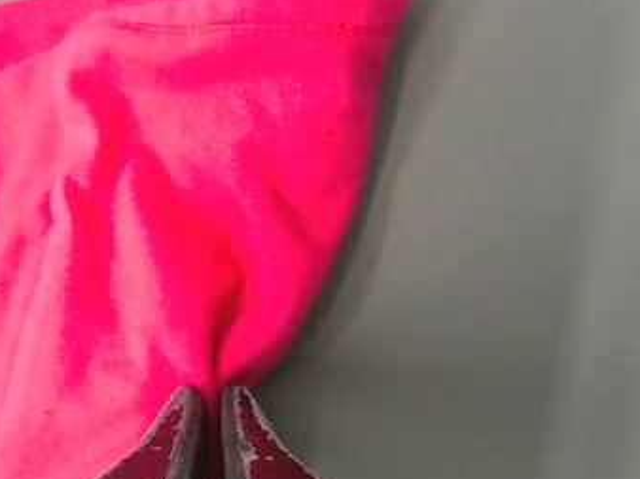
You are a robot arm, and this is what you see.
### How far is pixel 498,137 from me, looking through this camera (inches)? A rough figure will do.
Approximately 6 inches

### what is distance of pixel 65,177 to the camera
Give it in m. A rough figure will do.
Approximately 0.15 meters

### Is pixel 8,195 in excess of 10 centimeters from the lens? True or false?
True

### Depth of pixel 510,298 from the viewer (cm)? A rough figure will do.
Approximately 14 centimeters

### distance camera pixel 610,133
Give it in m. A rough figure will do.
Approximately 0.13 meters

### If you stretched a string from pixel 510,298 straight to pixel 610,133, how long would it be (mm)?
Approximately 32 millimeters

